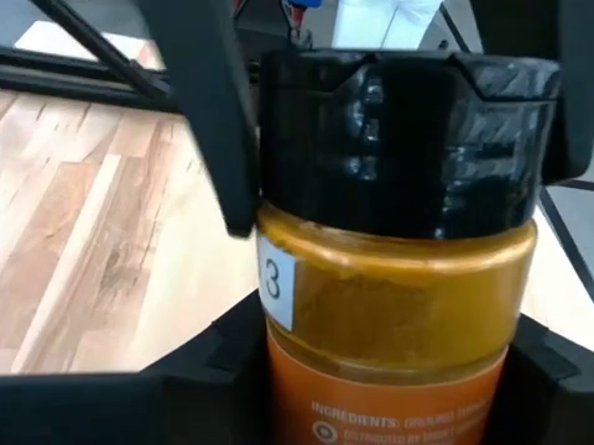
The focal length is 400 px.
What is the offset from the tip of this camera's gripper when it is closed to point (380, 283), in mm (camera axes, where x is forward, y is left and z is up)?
(-55, 8, 11)

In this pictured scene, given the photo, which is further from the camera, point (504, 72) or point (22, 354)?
point (22, 354)

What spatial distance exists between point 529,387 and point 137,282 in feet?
1.320

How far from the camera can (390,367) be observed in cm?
5.7

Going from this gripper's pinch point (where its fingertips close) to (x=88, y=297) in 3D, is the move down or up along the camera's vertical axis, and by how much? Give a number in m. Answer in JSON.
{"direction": "down", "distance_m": 0.052}

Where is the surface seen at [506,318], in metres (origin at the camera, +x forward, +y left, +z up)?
(0.059, -0.032, -0.015)

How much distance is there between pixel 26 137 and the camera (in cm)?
51.4

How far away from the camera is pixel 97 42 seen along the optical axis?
0.514 metres

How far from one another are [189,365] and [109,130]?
1.813ft

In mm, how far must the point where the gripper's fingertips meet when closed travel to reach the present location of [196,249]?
362

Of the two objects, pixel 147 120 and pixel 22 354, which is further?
pixel 147 120

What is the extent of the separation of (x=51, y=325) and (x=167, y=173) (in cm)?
21.4

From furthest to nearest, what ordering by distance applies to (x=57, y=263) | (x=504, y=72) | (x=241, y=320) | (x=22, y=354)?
(x=57, y=263), (x=22, y=354), (x=241, y=320), (x=504, y=72)

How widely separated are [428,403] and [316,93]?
4.8 centimetres

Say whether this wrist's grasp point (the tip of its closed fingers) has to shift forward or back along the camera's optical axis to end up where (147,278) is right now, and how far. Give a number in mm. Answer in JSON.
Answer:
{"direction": "forward", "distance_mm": 308}

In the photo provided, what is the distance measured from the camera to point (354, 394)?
60 millimetres

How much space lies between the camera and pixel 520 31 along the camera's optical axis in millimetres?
68

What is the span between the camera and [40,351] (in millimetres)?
358

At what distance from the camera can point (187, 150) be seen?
0.542 m

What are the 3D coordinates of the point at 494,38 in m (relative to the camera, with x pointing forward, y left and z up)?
(0.079, -0.040, 0.038)

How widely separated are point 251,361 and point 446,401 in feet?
0.101

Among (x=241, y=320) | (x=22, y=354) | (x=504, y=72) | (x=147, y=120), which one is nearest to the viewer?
(x=504, y=72)

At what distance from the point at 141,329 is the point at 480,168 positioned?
0.385 m

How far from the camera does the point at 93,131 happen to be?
1.767 ft

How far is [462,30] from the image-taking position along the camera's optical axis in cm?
282.4

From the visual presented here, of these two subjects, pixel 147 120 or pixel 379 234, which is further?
pixel 147 120

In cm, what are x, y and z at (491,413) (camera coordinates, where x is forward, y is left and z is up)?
(7.1, -3.6, -3.5)
